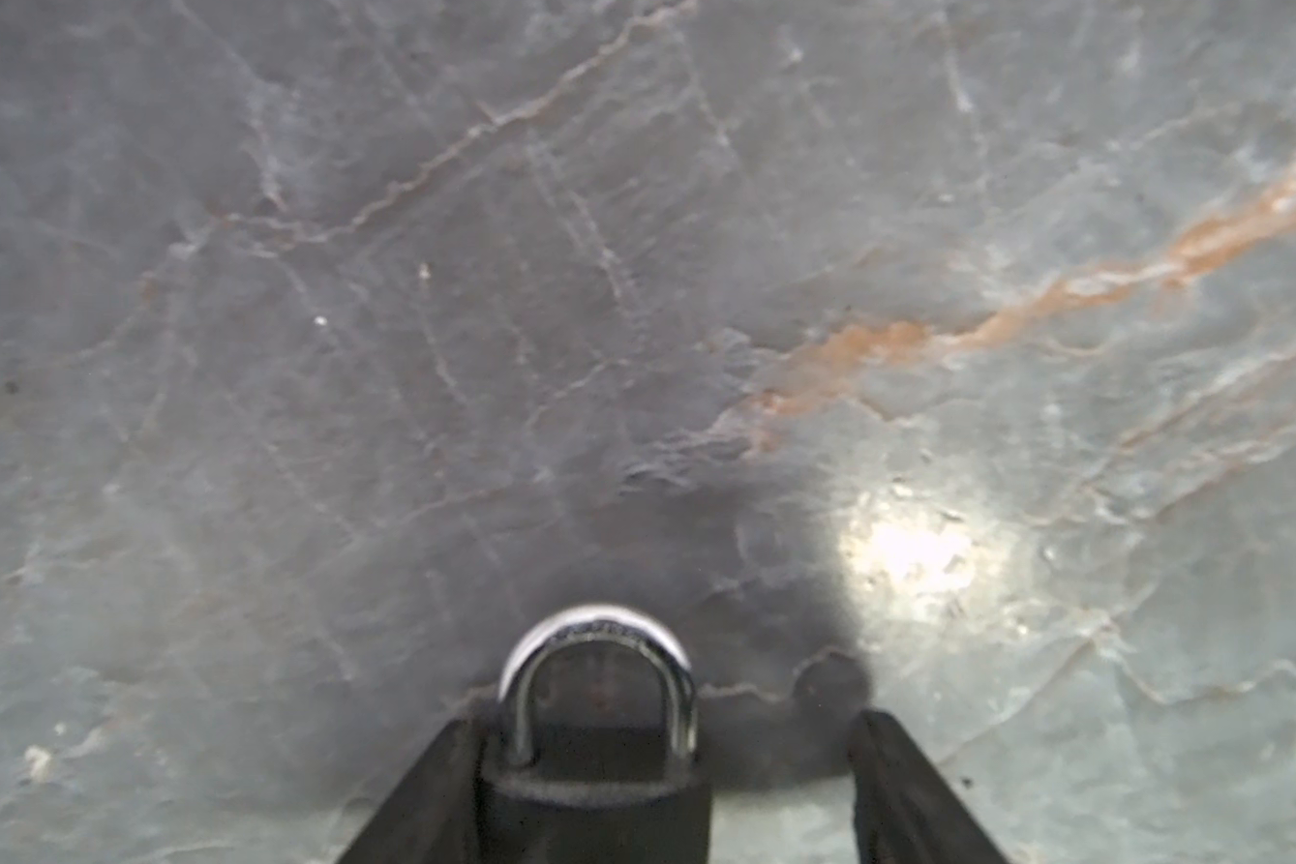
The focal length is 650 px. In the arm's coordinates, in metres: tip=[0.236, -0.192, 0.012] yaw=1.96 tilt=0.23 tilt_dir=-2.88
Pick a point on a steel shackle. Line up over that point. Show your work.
Steel shackle: pixel (590, 623)
Spot straight below the gripper: (652, 764)
Error right in the image ~ -0.008 m
Error up in the image ~ 0.020 m
Image right, in the arm's axes = (cos(yaw), sin(yaw)) = (cos(1.96), sin(1.96)) = (-0.379, 0.925)
Image up, in the arm's axes = (-sin(yaw), cos(yaw)) = (-0.925, -0.379)
Move = error right * image right + error up * image up = -0.008 * (-0.379, 0.925) + 0.020 * (-0.925, -0.379) = (-0.015, -0.015) m
New position = tip + move = (0.236, -0.192) + (-0.015, -0.015) = (0.221, -0.207) m
Distance to move = sqrt((-0.015)**2 + (-0.015)**2) = 0.021 m
Already lined up (within 0.02 m)? 0.021 >= 0.02, so no
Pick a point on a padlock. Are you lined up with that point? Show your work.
Padlock: pixel (590, 800)
Spot straight below the gripper: (652, 764)
Error right in the image ~ -0.007 m
Error up in the image ~ 0.003 m
Image right, in the arm's axes = (cos(yaw), sin(yaw)) = (cos(1.96), sin(1.96)) = (-0.379, 0.925)
Image up, in the arm's axes = (-sin(yaw), cos(yaw)) = (-0.925, -0.379)
Move = error right * image right + error up * image up = -0.007 * (-0.379, 0.925) + 0.003 * (-0.925, -0.379) = (0.000, -0.008) m
New position = tip + move = (0.236, -0.192) + (0.000, -0.008) = (0.236, -0.200) m
Distance to move = sqrt(0.000**2 + (-0.008)**2) = 0.008 m
Lined up (within 0.02 m)? 0.008 < 0.02, so yes
